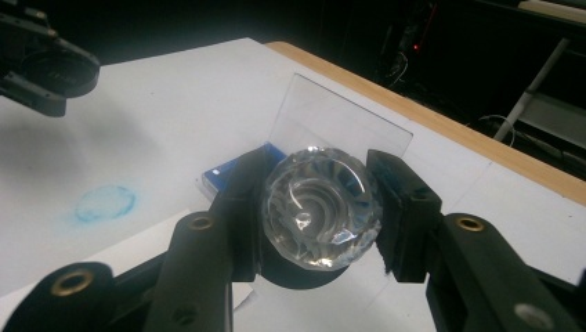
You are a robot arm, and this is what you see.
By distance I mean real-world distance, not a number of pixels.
Point (28,233) and point (574,183) are 0.611 m apart.
In camera coordinates, point (574,183) has a depth of 0.397 m.
The camera sees point (202,244) at a depth of 0.066 m.
From the look of it, point (28,233) is 0.241 m from the camera.
The scene depth at point (346,44) is 1.513 m.
The distance from the camera to point (563,245) comes out to 0.289 m.
Checking point (170,22) against point (371,60), the farther from the camera turns out to be point (371,60).
The vector from point (563,245) to point (170,22) has a length of 1.147 m.
